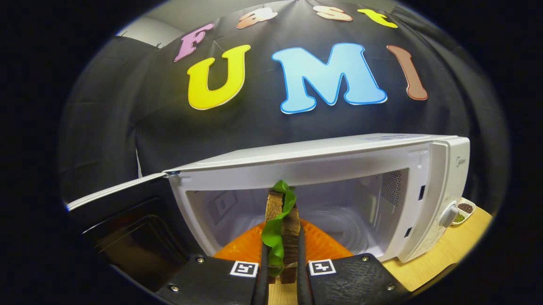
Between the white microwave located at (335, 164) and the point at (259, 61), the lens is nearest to the white microwave located at (335, 164).
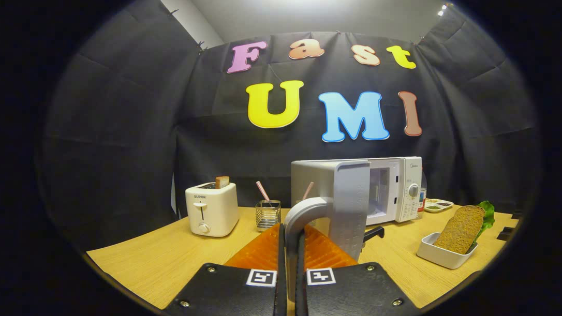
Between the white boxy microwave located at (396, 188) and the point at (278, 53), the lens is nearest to the white boxy microwave located at (396, 188).
